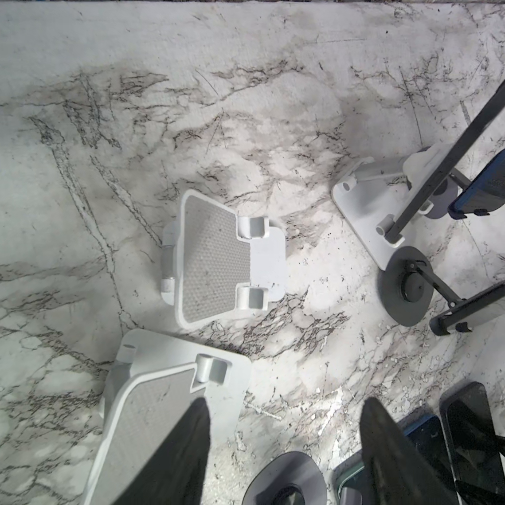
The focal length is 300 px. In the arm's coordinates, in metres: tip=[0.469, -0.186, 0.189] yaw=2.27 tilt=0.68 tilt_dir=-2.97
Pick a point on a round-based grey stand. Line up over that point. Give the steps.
Round-based grey stand: pixel (290, 481)
Going straight down, the gripper lands at: (201, 330)
Gap right in the image ≈ 0.085 m
Gap up in the image ≈ -0.137 m
Image right, in the arm's axes = (cos(yaw), sin(yaw)) = (cos(2.27), sin(2.27)) = (-0.644, 0.765)
Image up, in the arm's axes = (-sin(yaw), cos(yaw)) = (-0.765, -0.644)
Move = gap right · image right + gap up · image up = 0.085 · (-0.644, 0.765) + (-0.137) · (-0.765, -0.644) = (0.050, 0.153) m
Goal = tip + move = (0.469, -0.186) + (0.050, 0.153) = (0.519, -0.033) m
Distance to move = √(0.050² + 0.153²) = 0.161 m
Lined up already (within 0.02 m)? 0.161 ≥ 0.02, so no
